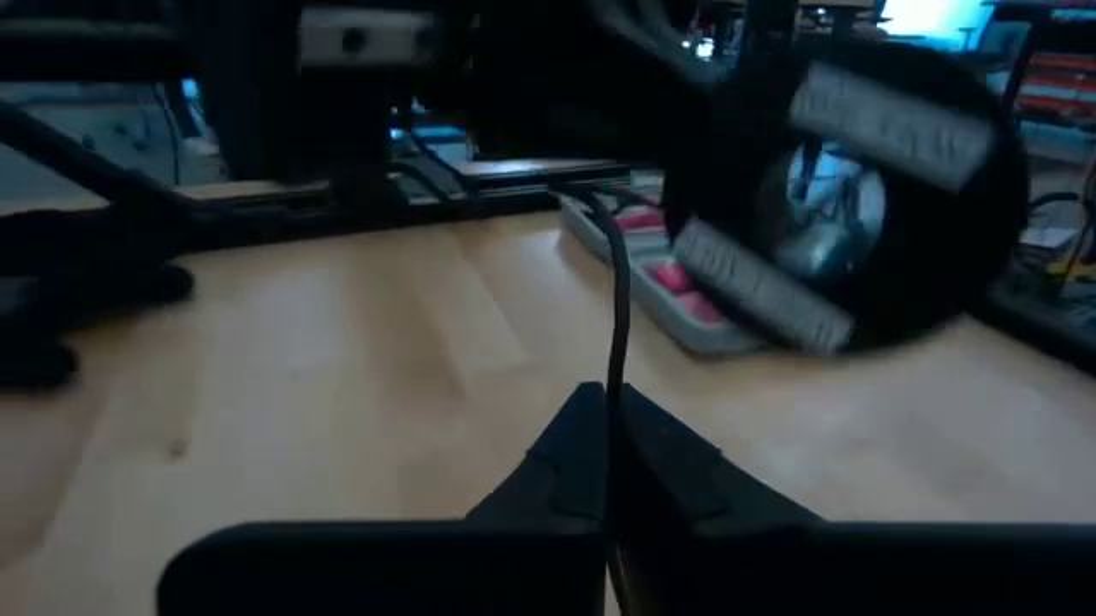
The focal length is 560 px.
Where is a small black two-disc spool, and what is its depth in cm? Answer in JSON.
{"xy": [846, 194], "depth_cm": 11.2}
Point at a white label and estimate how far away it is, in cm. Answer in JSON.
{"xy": [930, 139], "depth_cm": 9.7}
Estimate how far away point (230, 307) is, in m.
0.36
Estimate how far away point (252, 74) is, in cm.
10.1
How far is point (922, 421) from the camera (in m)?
0.28
